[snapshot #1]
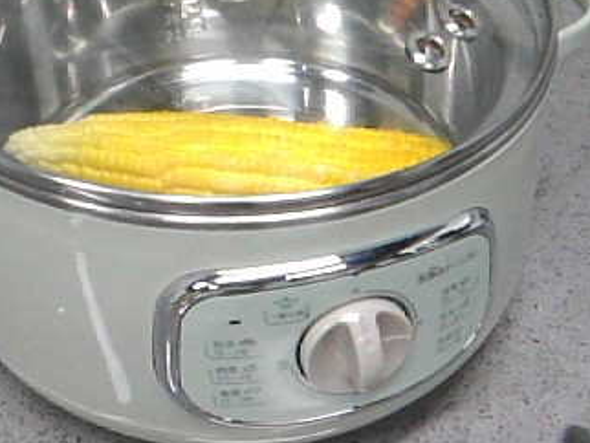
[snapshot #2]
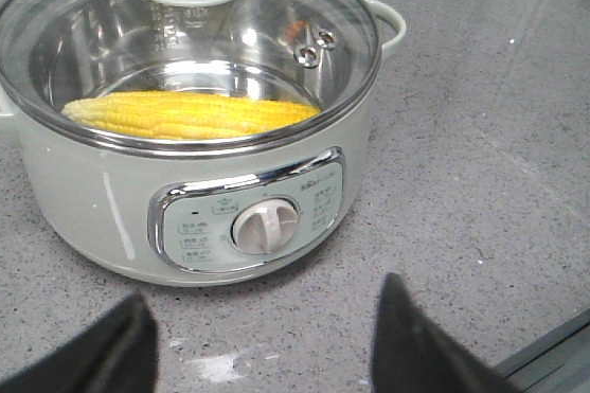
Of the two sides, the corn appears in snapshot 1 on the left.
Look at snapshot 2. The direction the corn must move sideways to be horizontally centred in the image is right.
